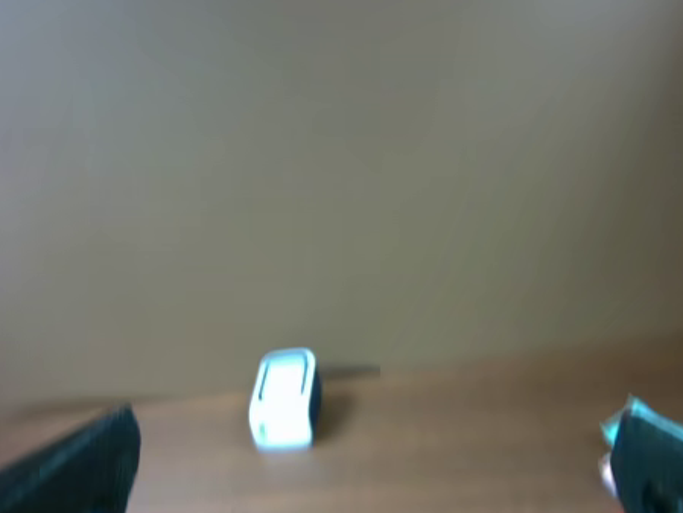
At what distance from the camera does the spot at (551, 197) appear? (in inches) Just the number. 27.0
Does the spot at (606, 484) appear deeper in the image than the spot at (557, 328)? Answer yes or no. no
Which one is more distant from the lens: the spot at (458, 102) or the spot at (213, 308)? spot at (213, 308)
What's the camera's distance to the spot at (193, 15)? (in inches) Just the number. 25.8
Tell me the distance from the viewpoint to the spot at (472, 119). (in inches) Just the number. 25.9
